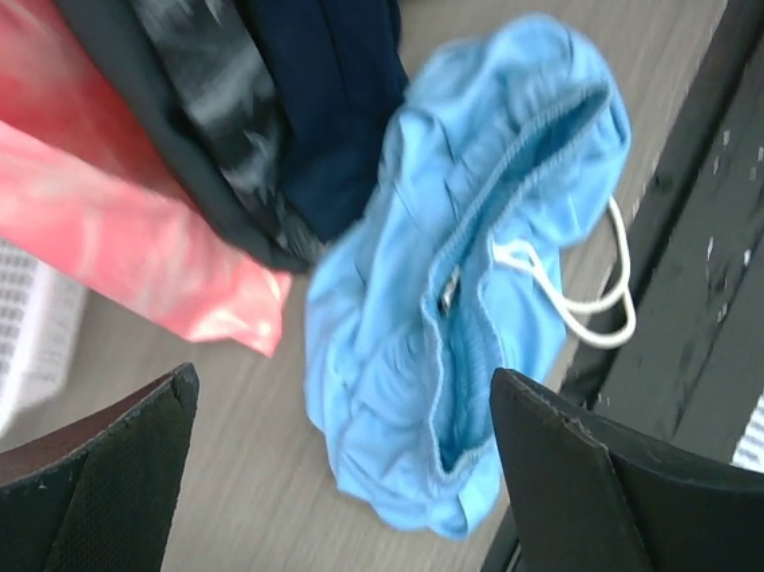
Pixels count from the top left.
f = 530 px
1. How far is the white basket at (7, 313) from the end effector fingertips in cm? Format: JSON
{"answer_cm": 44.5}
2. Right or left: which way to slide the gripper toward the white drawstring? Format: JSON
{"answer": "right"}
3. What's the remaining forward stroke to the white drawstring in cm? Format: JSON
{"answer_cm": 19.2}
